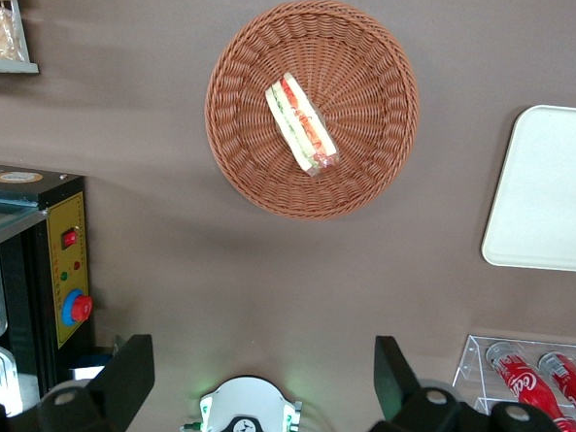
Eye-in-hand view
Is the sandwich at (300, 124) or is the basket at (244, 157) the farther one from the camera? the basket
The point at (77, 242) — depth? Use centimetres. 60.0 cm
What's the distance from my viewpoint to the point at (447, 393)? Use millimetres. 104 mm
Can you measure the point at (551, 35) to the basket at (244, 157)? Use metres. 0.472 m
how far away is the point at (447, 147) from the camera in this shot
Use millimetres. 581 mm
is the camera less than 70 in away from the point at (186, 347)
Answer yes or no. yes
